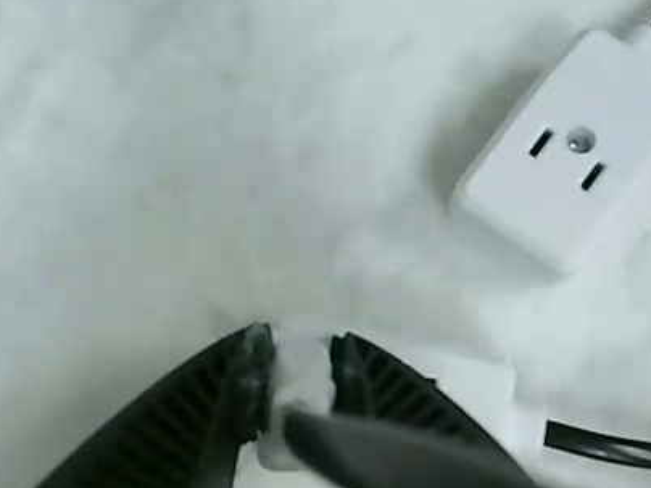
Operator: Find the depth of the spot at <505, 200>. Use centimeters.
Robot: Around 15.4 cm
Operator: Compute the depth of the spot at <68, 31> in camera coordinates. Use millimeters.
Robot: Around 195 mm
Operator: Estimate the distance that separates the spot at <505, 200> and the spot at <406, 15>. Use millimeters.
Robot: Around 60 mm
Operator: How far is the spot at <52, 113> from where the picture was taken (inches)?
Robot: Around 7.5 in
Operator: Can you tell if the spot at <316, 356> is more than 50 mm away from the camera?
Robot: Yes
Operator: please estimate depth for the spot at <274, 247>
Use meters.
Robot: Around 0.176 m
